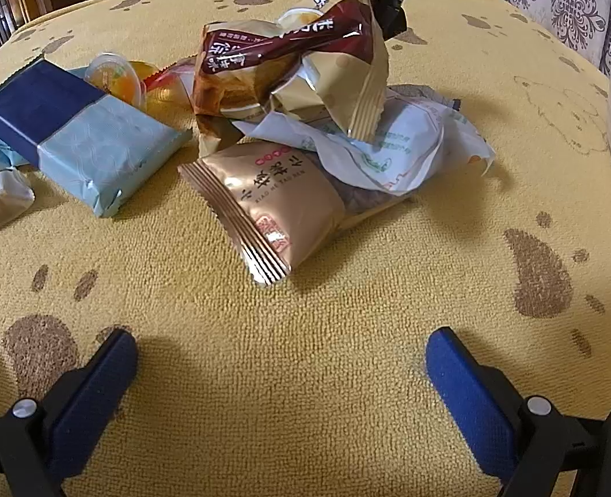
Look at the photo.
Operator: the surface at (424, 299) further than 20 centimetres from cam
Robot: no
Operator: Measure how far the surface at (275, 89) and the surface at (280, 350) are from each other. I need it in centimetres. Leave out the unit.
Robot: 9.4
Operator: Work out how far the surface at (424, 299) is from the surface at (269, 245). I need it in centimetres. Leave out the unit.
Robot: 6.0
